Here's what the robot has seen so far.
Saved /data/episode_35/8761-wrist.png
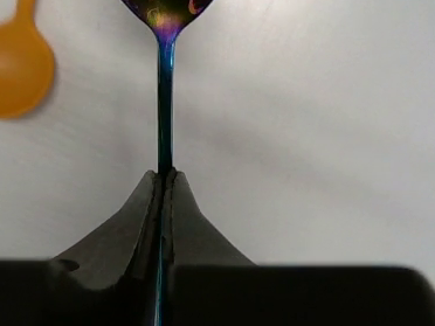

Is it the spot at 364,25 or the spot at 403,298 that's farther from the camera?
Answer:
The spot at 364,25
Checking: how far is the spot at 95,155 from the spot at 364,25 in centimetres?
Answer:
About 14.3 centimetres
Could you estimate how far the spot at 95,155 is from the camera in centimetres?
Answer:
About 22.1 centimetres
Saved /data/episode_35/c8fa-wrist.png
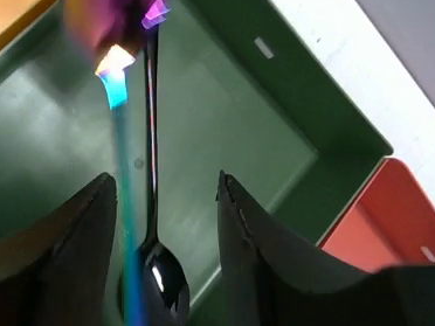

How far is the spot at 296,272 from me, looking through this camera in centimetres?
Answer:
About 7.2 centimetres
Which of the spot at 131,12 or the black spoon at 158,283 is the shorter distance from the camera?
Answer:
The spot at 131,12
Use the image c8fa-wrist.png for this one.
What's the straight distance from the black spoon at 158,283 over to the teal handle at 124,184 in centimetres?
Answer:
About 5.9 centimetres
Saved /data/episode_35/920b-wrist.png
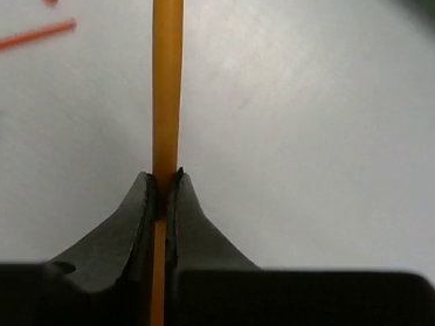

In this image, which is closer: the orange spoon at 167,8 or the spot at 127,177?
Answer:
The orange spoon at 167,8
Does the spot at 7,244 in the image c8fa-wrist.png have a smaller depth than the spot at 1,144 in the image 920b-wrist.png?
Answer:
Yes
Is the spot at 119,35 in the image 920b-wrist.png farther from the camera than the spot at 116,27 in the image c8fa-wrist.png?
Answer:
Yes
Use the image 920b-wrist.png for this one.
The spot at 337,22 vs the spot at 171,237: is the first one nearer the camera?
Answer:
No
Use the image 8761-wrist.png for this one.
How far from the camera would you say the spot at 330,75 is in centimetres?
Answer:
About 22.2 centimetres
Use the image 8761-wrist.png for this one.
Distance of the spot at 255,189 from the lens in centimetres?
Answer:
About 23.4 centimetres
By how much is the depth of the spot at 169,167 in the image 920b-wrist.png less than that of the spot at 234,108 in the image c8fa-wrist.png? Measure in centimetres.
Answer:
16.2 centimetres
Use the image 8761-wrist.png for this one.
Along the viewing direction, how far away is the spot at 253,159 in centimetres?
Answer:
About 23.0 centimetres
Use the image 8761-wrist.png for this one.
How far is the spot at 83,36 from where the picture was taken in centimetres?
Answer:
About 20.5 centimetres
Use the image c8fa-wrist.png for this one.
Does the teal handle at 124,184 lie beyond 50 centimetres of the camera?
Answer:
No
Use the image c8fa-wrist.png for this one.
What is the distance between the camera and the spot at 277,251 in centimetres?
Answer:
About 8.5 centimetres
